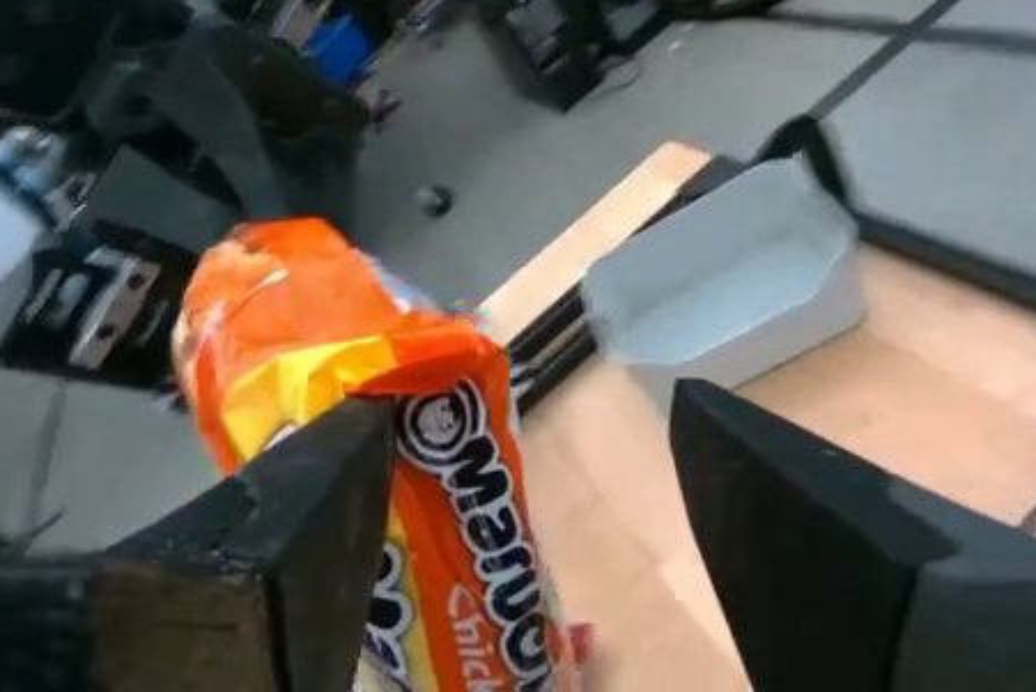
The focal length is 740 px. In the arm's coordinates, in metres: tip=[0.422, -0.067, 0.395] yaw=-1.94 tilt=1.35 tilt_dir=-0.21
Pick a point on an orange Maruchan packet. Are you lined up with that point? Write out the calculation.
Orange Maruchan packet: pixel (299, 336)
Going straight down, the gripper lands at: (527, 410)
Gap right in the picture ≈ -0.026 m
Gap up in the picture ≈ 0.011 m
Picture right, in the arm's axes = (cos(yaw), sin(yaw)) = (cos(-1.94), sin(-1.94)) = (-0.361, -0.933)
Picture up, in the arm's axes = (-sin(yaw), cos(yaw)) = (0.933, -0.361)
Move = gap right × picture right + gap up × picture up = -0.026 × (-0.361, -0.933) + 0.011 × (0.933, -0.361) = (0.020, 0.020) m
Goal = tip + move = (0.422, -0.067) + (0.020, 0.020) = (0.442, -0.047) m
Distance to move = √(0.020² + 0.020²) = 0.028 m
Lined up (within 0.02 m)? 0.028 ≥ 0.02, so no
